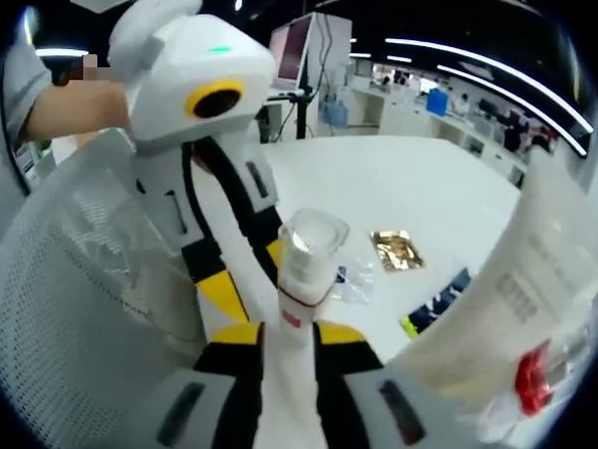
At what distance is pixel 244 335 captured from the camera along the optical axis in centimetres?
8.6

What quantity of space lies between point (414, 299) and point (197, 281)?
8.26 inches

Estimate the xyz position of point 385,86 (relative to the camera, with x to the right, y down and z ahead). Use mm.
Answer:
(1427, -2225, 2667)

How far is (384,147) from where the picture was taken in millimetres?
552

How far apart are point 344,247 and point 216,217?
0.178 meters

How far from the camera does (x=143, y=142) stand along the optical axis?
7.6 centimetres

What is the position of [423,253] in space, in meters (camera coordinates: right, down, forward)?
(0.169, 0.038, 0.247)

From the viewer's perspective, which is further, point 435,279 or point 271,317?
point 435,279

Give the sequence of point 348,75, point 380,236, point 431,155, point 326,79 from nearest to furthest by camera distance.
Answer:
point 380,236 < point 431,155 < point 348,75 < point 326,79

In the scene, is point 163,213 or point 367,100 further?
point 367,100

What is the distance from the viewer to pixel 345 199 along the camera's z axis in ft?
1.081

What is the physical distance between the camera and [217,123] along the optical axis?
99mm

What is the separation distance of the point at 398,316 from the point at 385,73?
236.62 inches

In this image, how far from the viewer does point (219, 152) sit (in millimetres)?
122

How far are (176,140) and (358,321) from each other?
0.664 feet

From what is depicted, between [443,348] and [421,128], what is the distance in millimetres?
2718

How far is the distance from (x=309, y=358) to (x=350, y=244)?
146 millimetres

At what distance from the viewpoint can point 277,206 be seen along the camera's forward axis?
30.6 cm

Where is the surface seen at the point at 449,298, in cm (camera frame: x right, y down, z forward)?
(17.7, 8.5, 18.9)

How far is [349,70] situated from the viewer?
9.932 ft

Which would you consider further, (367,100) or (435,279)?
(367,100)

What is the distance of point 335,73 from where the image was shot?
3.175m

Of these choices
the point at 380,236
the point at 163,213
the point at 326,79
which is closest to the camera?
the point at 163,213
